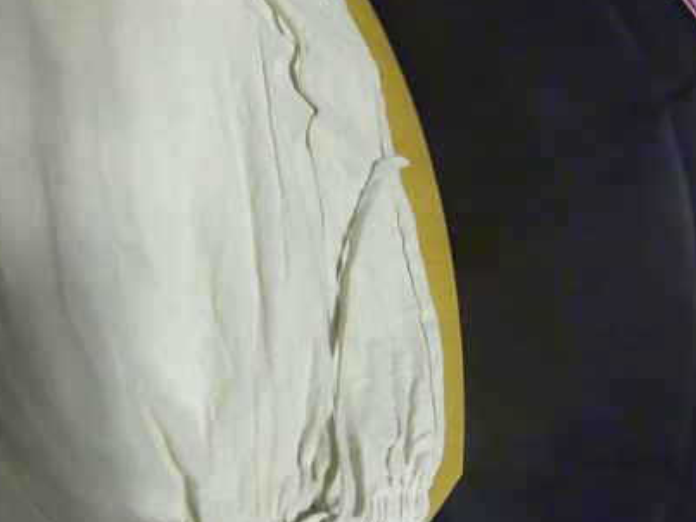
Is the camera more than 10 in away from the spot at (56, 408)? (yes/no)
no
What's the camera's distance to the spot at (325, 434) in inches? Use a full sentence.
Relative to the camera, the spot at (325, 434) sits at a depth of 8.6 in.
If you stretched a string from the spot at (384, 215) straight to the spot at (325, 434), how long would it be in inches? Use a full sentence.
In the real scene, the spot at (384, 215) and the spot at (325, 434) are separated by 5.7 in, point to point.
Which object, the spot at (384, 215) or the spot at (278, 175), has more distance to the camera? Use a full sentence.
Between the spot at (278, 175) and the spot at (384, 215), the one that lies farther from the camera is the spot at (384, 215).
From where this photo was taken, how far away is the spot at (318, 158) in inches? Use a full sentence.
The spot at (318, 158) appears at a camera distance of 10.1 in.
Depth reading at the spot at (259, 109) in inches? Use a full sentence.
The image puts the spot at (259, 109) at a depth of 8.5 in.
